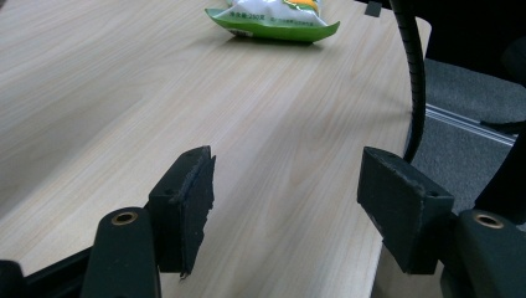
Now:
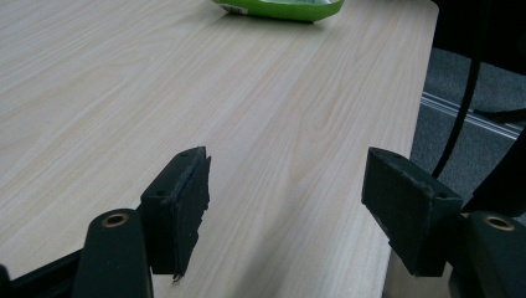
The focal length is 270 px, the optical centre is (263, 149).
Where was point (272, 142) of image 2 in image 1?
[274, 150]
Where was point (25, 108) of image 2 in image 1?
[59, 123]
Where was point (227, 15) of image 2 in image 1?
[234, 38]
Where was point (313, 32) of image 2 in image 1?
[312, 52]
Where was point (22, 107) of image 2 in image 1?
[57, 122]
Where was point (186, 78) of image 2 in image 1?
[198, 95]
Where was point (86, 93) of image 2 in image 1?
[110, 110]
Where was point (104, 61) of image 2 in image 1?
[126, 81]
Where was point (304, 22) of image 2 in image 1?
[304, 43]
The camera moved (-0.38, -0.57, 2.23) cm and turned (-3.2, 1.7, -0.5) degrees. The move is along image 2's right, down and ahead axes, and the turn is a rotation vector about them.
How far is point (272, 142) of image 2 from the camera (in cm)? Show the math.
Match in image 1: (274, 150)
Lens distortion: small
Corrected for the turn = (274, 150) rotated by (3.2, -1.7, 0.5) degrees = (266, 135)
Disparity in y = 135 - 142 = -7 px, too small to triangulate
Depth ≈ 19.7 cm
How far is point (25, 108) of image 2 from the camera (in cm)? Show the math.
Match in image 1: (59, 123)
Lens distortion: small
Corrected for the turn = (59, 123) rotated by (3.2, -1.7, 0.5) degrees = (45, 105)
Disparity in x = 45 - 25 = 20 px
Pixels from centre = 45 - 263 = -218 px
Depth = (focal length × move right - pixels from centre × move ahead) / disparity = (270 × (-0.38) - (-218) × 2.23) / 20 = (-102.6 - (-486.14)) / 20 = 383.54 / 20 = 19.2 cm
